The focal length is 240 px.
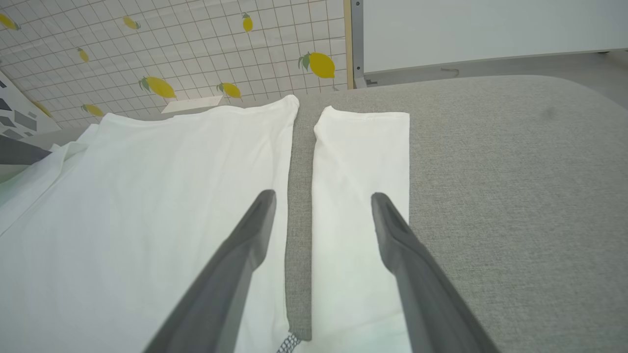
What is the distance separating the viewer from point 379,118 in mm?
282

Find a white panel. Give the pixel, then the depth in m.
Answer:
(491, 24), 0.837 m

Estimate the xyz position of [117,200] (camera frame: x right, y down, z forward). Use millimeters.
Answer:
(-203, 25, 246)

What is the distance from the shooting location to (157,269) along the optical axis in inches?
7.44

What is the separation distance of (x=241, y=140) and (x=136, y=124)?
0.651 ft

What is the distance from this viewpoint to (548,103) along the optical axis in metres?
0.28

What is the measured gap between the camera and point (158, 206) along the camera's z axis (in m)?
0.23

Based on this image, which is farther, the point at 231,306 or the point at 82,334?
the point at 82,334

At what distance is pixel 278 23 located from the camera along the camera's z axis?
28.27 inches

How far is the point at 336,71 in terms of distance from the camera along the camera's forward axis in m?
0.82

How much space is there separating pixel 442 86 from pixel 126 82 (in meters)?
1.05

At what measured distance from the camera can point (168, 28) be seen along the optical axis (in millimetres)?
734

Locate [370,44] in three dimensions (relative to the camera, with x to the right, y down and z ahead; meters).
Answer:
(0.212, -0.497, 0.904)

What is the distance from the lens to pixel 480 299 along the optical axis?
14.7cm

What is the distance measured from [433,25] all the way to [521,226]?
0.93 meters

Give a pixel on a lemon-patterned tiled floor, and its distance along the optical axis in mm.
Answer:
[196,44], 768 mm

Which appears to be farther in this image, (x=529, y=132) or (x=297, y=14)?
(x=297, y=14)

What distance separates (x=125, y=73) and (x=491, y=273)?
44.65 inches

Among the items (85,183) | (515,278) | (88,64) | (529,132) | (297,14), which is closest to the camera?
(515,278)

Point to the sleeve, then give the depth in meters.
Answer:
[360, 196], 0.208 meters
